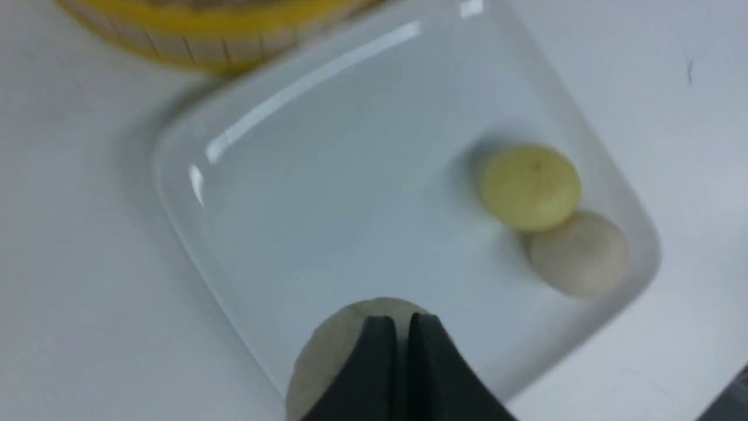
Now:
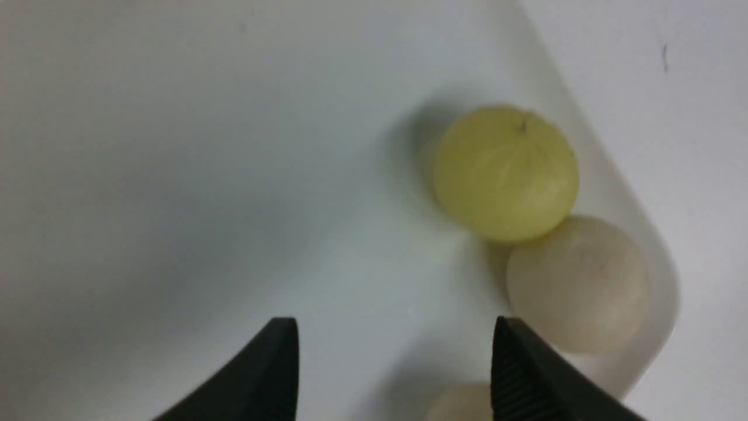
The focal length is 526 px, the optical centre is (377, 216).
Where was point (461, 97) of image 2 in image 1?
[505, 128]
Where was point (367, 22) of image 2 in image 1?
[438, 86]
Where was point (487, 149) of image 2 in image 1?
[512, 180]
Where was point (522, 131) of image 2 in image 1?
[537, 168]
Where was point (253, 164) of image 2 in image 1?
[371, 192]
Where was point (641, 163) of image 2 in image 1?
[651, 154]
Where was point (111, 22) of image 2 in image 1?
[288, 119]
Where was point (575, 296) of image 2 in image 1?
[570, 266]
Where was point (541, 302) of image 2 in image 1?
[549, 270]
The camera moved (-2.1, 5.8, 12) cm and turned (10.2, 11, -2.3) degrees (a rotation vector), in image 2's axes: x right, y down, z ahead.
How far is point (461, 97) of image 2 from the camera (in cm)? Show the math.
Same point in image 1: (505, 128)
Lens distortion: small
Without the rotation = (505, 128) rotated by (-10.2, -11, 2.3) degrees = (402, 227)
Parallax in y = 227 - 97 = 130 px
Pixels from centre = 227 - 216 = 11 px
Depth = (focal length * move down - pixels from centre * move ahead) / parallax = (526 * 5.8 - 11 * 12) / 130 = (3050.8 - 132) / 130 = 2918.8 / 130 = 22.5 cm
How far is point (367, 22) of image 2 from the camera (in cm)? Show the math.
Same point in image 1: (438, 86)
Lens distortion: small
Without the rotation = (438, 86) rotated by (-10.2, -11, 2.3) degrees = (339, 183)
Parallax in y = 183 - 22 = 161 px
Pixels from centre = 183 - 216 = -33 px
Depth = (focal length * move down - pixels from centre * move ahead) / parallax = (526 * 5.8 - (-33) * 12) / 161 = (3050.8 - (-396)) / 161 = 3446.8 / 161 = 21.4 cm
